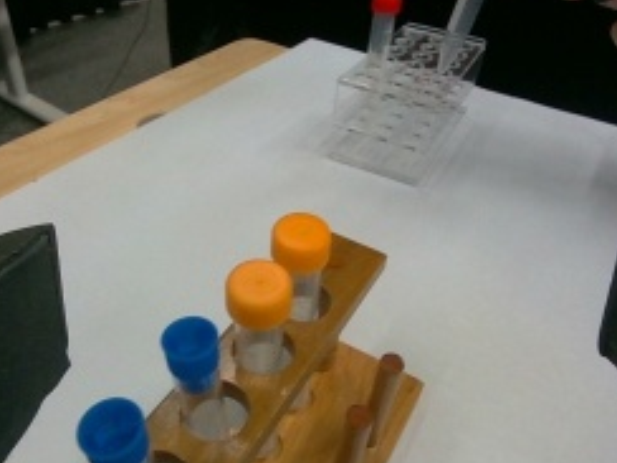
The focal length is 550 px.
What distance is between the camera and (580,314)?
1.145 feet

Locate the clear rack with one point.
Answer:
(403, 99)

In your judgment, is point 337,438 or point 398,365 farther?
point 337,438

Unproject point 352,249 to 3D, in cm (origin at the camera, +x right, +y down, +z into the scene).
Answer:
(2.0, 0.8, 24.9)

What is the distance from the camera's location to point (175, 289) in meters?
0.337

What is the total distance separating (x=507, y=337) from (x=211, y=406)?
21.9 cm

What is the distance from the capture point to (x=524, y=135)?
0.526 m

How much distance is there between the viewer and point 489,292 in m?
0.358

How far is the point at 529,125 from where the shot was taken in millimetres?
542

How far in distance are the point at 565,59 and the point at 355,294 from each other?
0.707 m

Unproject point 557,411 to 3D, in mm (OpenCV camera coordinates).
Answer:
(130, 94, 293)

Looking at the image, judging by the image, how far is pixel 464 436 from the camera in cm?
27.7

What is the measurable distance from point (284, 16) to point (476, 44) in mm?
913

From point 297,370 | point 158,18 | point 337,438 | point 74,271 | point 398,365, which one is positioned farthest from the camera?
point 158,18

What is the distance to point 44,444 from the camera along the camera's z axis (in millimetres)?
253

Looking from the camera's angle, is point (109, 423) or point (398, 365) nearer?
point (109, 423)

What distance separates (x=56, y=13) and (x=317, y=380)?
2.456 meters

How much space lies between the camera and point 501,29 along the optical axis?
2.747 feet
